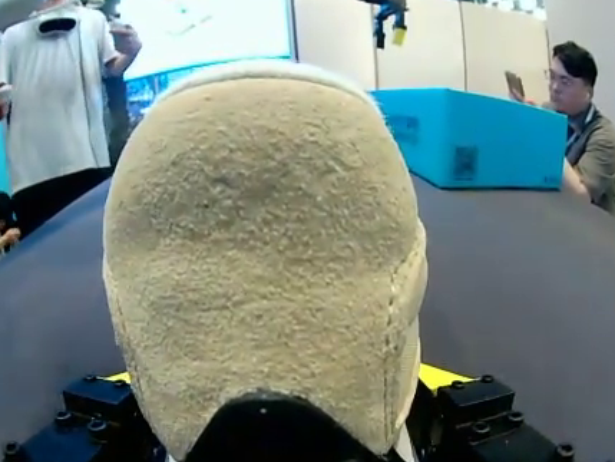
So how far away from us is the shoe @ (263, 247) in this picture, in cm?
5.2 cm
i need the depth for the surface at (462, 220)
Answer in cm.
29.5 cm
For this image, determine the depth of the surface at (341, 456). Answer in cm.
4.6 cm
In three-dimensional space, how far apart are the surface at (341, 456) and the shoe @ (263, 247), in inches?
1.7 in
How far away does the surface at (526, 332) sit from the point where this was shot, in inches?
5.6 in
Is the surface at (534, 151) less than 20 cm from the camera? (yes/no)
no
